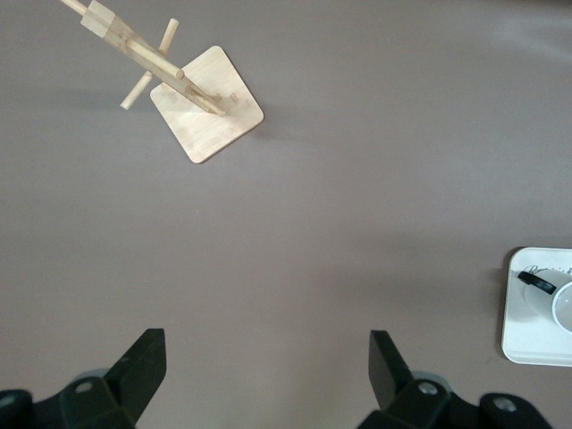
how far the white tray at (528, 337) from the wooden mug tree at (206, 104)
Approximately 70.3 centimeters.
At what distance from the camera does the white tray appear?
Looks like 63.5 centimeters.
